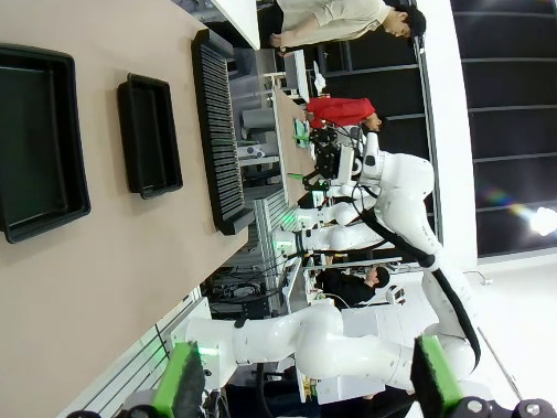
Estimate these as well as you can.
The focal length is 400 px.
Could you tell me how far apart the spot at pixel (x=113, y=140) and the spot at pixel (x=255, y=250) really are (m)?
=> about 1.638 meters
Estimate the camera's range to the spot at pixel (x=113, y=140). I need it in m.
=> about 0.540 meters
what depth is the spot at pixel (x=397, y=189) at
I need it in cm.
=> about 87.4 centimeters
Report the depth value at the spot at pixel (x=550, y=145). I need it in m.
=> about 4.580 meters
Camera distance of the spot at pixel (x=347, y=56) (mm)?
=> about 5008 millimeters
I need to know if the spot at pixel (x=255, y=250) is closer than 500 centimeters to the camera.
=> yep
